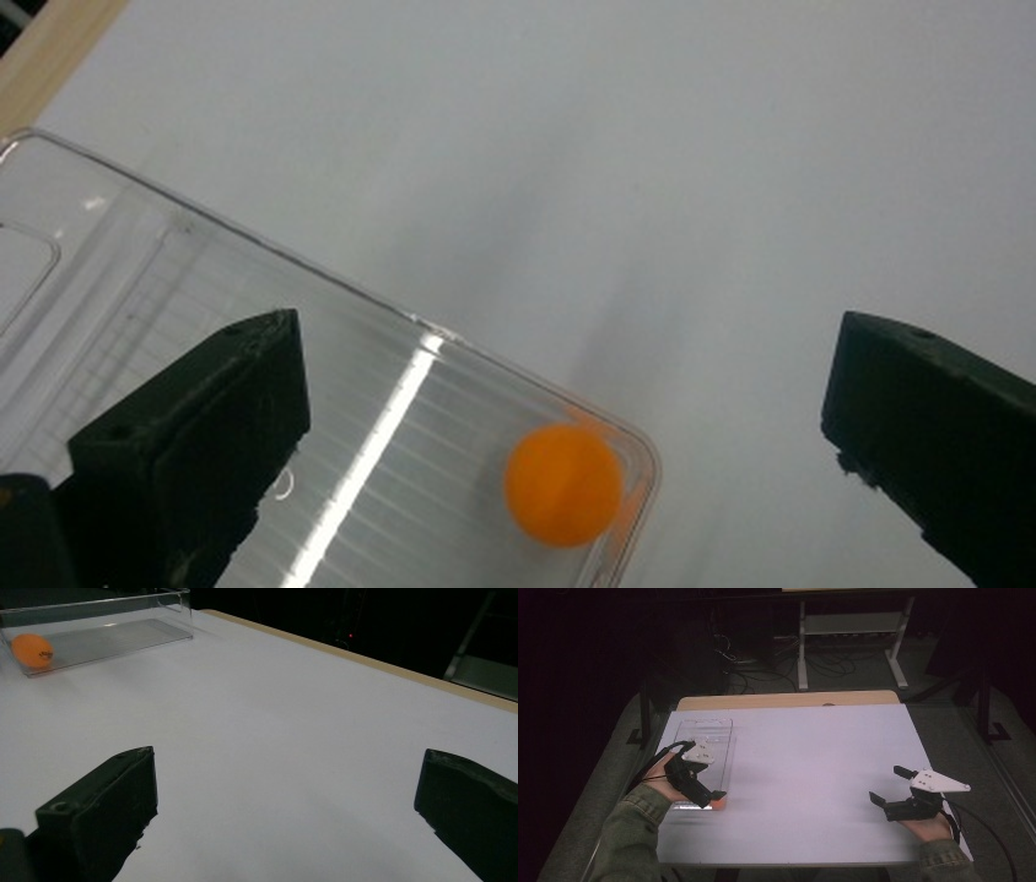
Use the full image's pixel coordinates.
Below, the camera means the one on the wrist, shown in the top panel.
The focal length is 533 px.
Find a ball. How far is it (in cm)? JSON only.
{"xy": [563, 484], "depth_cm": 17.0}
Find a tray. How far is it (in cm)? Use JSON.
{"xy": [367, 368], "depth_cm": 23.5}
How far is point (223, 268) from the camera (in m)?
0.26
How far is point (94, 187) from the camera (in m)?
0.29
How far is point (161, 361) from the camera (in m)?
0.25
